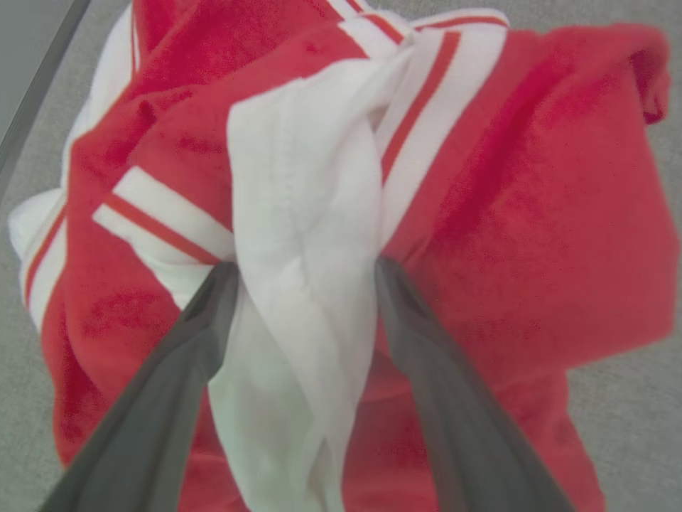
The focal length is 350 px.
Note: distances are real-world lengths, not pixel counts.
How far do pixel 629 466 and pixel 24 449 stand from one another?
266 mm

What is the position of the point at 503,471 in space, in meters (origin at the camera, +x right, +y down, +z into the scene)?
(0.025, 0.034, 0.055)

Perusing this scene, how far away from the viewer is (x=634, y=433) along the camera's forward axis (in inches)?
5.87

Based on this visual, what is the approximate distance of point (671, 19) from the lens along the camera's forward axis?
172 mm

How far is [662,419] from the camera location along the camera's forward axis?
15.0 centimetres

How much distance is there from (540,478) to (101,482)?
6.7cm

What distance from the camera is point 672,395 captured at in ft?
0.50

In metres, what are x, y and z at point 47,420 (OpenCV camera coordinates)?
(-0.131, 0.074, 0.145)

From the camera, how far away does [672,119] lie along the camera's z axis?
0.16 m

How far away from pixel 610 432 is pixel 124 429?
0.18 meters

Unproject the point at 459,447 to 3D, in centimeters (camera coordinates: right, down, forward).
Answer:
(2.0, 3.3, 6.1)

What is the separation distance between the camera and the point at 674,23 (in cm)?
17.2

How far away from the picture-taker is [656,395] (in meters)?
0.15

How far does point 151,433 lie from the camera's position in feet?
0.20

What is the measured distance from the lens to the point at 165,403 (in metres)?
0.06
